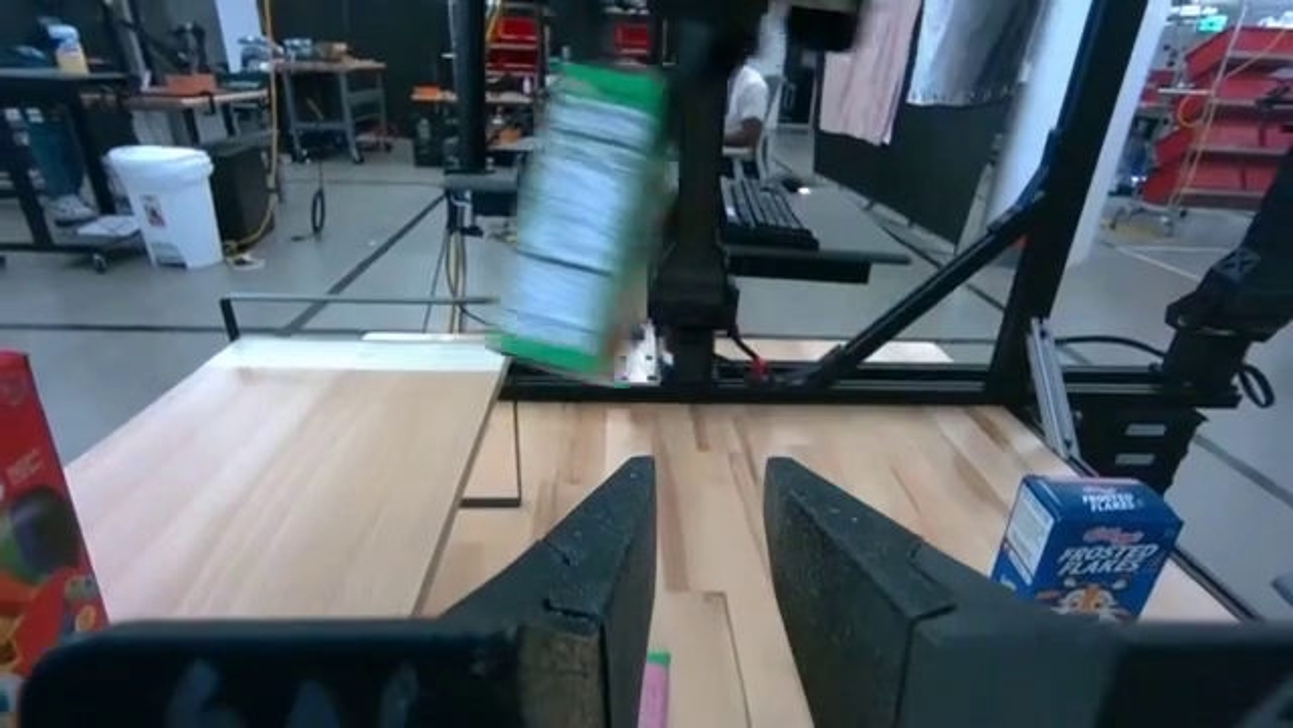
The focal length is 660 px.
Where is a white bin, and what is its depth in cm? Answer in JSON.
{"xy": [164, 172], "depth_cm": 327.3}
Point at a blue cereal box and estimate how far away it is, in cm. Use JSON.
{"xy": [1093, 526], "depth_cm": 36.4}
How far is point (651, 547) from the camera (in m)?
0.090
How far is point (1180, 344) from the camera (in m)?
0.755
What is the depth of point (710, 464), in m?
0.609
